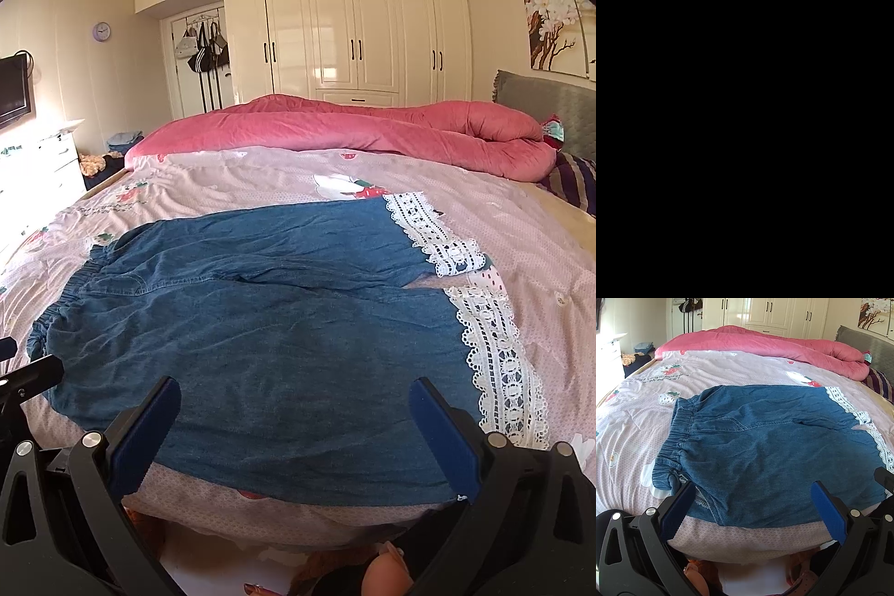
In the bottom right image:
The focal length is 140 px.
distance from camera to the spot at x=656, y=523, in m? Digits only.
0.057
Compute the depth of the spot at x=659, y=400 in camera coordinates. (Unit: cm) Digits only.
31.7
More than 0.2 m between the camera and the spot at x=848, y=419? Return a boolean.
true
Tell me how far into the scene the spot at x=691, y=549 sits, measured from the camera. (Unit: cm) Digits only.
14.8
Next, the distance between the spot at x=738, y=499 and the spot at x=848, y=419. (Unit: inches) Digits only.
14.2
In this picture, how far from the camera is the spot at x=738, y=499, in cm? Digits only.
16.2
